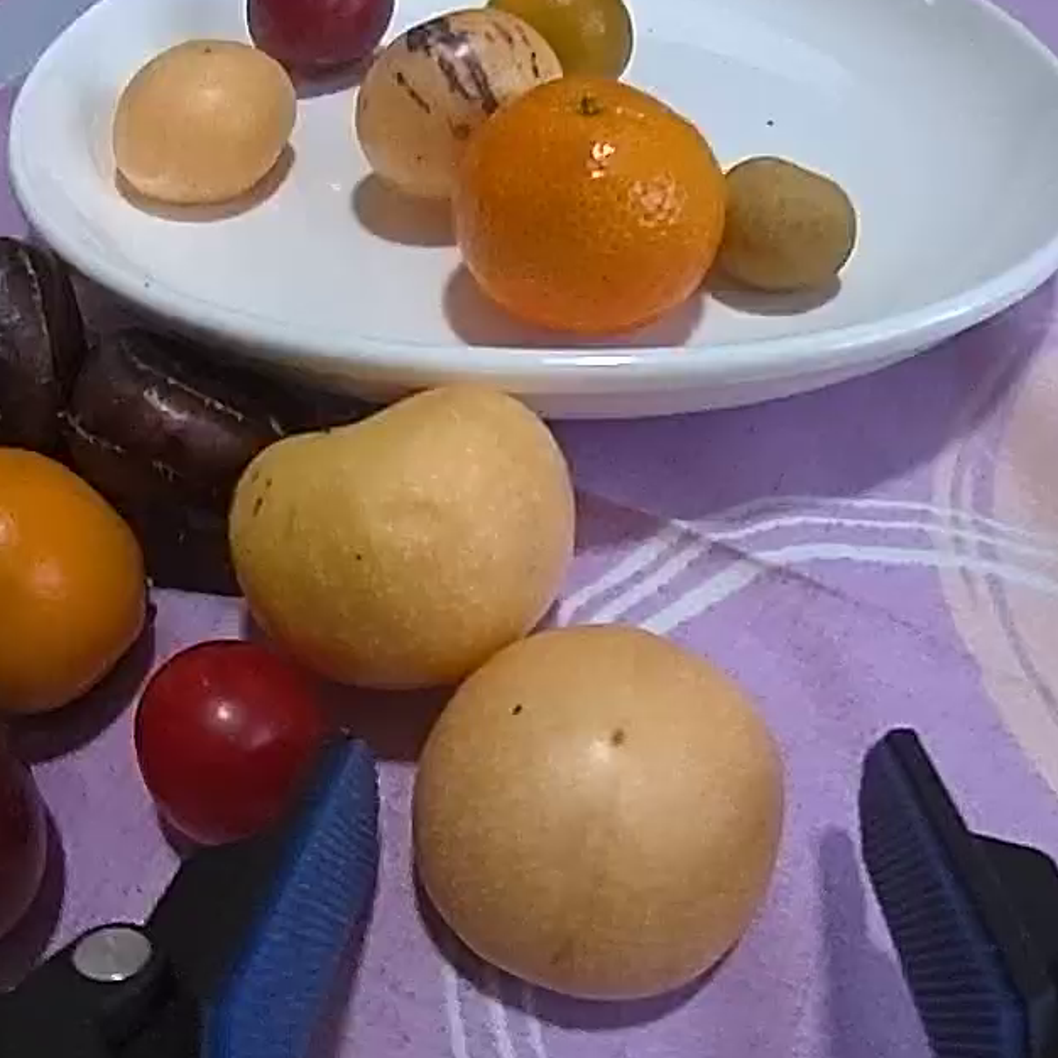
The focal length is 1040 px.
Query: Versus the large pale yellow fruit at pixel column 399, row 546, is the white oval plate at pixel column 803, row 43 closer or farther in camera depth?
Result: Farther.
Query: So in this shot, is the large pale yellow fruit at pixel column 399, row 546 right or left of the white oval plate at pixel column 803, row 43?
Result: Left.
Query: Would a finger opening of 1.8 centimeters be wide enough for the tan round fruit at pixel column 597, row 783?
Result: Nope.
Query: Can you tell me if the tan round fruit at pixel column 597, row 783 is right or left of the white oval plate at pixel column 803, row 43 in this shot?
Result: Left.
Query: Look at the tan round fruit at pixel column 597, row 783. Is the white oval plate at pixel column 803, row 43 farther from the camera than that, or closer?
Result: Farther.
Query: When the tan round fruit at pixel column 597, row 783 is moved to the large pale yellow fruit at pixel column 399, row 546, is the motion up or down in the image?
Result: Up.
Query: Toward the large pale yellow fruit at pixel column 399, row 546 in the image: is the white oval plate at pixel column 803, row 43 moved up or down?
Result: Down.
